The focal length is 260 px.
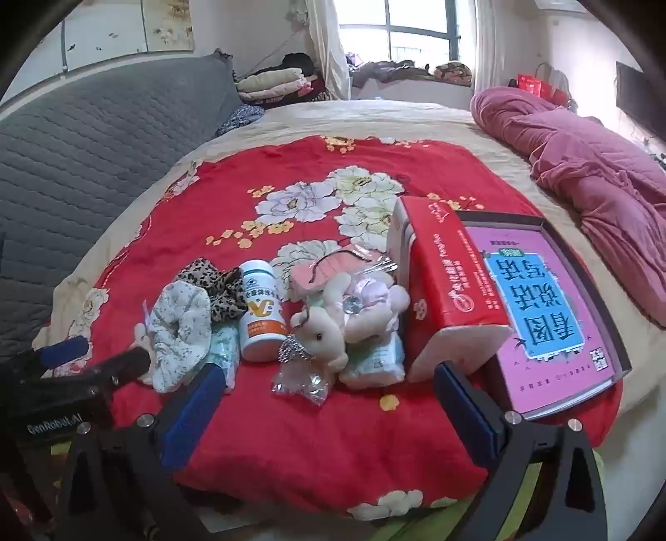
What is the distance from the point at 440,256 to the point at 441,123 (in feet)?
3.562

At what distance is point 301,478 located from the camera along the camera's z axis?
0.161 metres

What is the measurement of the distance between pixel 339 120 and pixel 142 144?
0.822m

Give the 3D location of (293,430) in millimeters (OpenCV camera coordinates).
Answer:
(-30, 114, 185)

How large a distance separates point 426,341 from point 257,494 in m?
0.195

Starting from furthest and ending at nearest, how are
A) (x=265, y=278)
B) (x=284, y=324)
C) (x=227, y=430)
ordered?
(x=265, y=278) > (x=284, y=324) > (x=227, y=430)

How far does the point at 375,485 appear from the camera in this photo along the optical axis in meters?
0.161

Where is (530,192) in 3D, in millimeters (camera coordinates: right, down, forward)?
(510, -251, 468)

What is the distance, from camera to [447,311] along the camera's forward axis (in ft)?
0.541

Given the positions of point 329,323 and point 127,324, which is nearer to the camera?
point 329,323

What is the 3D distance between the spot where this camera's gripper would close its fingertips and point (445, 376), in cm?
5.8

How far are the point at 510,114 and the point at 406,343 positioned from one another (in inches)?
41.34

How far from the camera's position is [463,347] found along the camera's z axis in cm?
17.2

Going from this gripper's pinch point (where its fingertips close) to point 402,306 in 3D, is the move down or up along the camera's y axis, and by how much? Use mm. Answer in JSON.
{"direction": "up", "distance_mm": 24}

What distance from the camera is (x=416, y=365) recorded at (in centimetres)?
19.3

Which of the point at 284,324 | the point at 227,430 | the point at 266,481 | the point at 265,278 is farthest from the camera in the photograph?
the point at 265,278

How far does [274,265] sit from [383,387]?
0.210 metres

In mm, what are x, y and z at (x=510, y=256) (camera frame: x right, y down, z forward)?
(264, -50, 305)

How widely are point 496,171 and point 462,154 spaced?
0.107 m

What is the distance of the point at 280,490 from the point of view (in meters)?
0.162

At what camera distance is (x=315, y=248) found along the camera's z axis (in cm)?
34.3

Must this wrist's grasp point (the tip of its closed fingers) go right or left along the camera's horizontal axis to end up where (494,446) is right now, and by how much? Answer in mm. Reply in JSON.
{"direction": "right", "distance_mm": 50}

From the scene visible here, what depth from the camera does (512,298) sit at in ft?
0.851

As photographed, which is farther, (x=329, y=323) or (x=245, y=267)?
(x=245, y=267)

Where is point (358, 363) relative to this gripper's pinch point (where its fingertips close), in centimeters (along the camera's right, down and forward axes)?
(2.1, 2.2, 7.0)

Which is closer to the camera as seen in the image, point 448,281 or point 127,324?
point 448,281

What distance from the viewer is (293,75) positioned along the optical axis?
4.467ft
